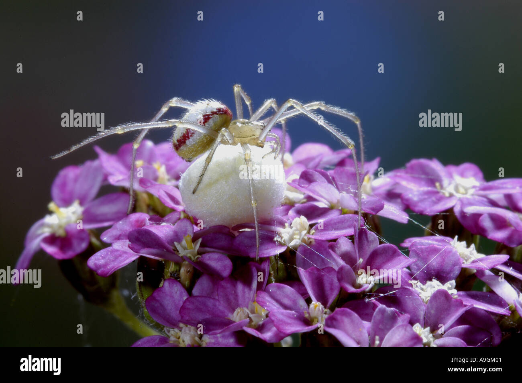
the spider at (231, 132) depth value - 3.4 centimetres
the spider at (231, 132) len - 1.5 centimetres
